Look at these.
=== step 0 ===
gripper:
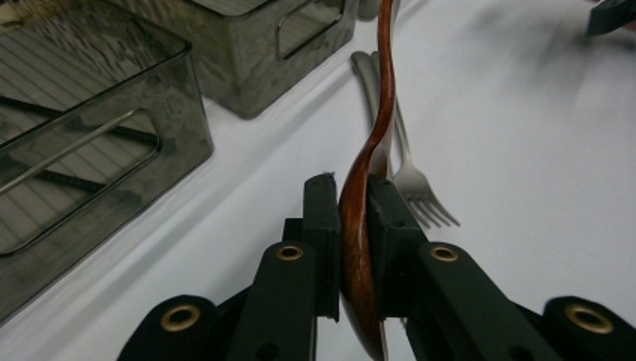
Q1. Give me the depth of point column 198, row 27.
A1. The camera is 19.8 cm from point column 198, row 27.

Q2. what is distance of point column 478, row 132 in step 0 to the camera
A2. I'd say 24.6 cm.

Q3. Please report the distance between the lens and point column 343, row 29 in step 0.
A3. Its depth is about 28.2 cm.

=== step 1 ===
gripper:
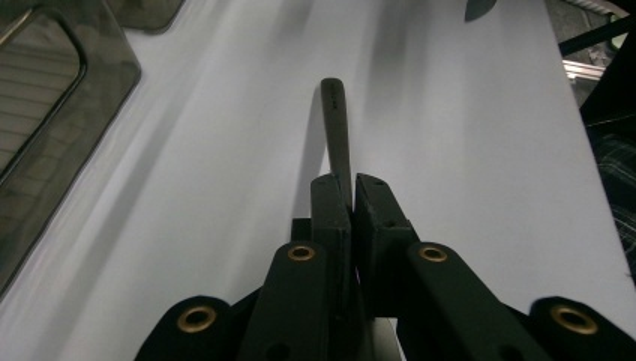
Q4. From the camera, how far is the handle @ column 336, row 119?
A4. Roughly 17.4 cm from the viewpoint.

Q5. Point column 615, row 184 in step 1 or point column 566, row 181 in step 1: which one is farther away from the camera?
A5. Probably point column 615, row 184 in step 1.

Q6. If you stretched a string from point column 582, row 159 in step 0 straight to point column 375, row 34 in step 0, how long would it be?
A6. I'd say 20.3 cm.

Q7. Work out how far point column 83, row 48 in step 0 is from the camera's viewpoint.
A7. 25.1 cm.

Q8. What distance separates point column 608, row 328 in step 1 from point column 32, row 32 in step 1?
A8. They're about 28.7 cm apart.

